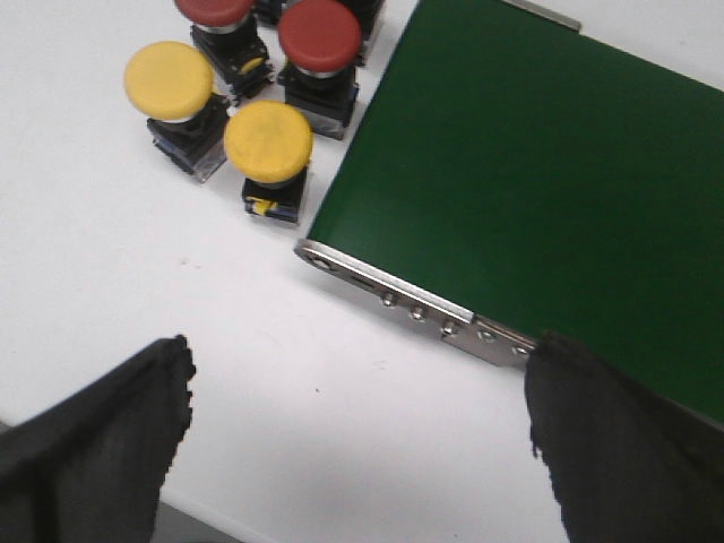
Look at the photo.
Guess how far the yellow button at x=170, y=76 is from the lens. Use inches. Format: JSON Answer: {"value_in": 9.6}
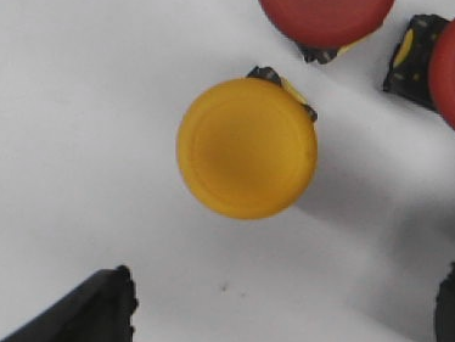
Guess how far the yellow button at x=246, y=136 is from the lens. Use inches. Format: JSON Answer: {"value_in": 6.2}
